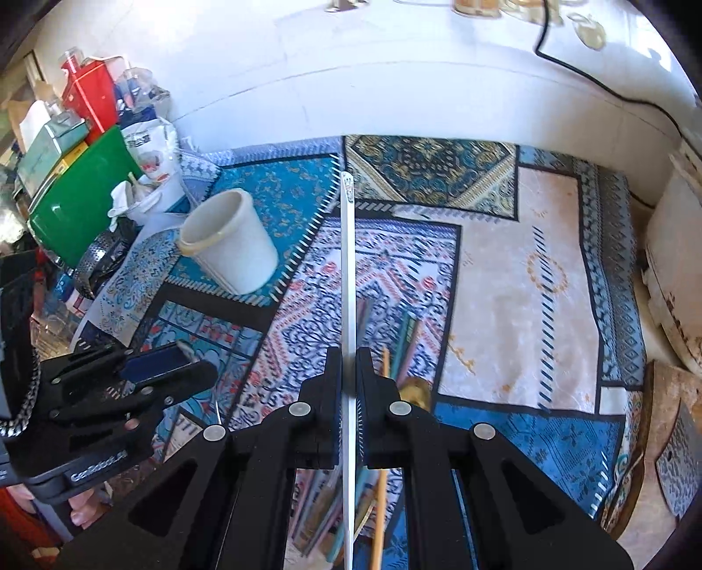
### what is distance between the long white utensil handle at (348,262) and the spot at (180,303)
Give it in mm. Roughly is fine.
309

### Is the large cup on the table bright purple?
No, the cup is whitish.

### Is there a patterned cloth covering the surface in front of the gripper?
Yes, a patterned cloth covers the surface.

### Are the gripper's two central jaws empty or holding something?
They are holding a long, thin, pale stick between them.

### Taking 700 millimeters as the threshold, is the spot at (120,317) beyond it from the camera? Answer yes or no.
no

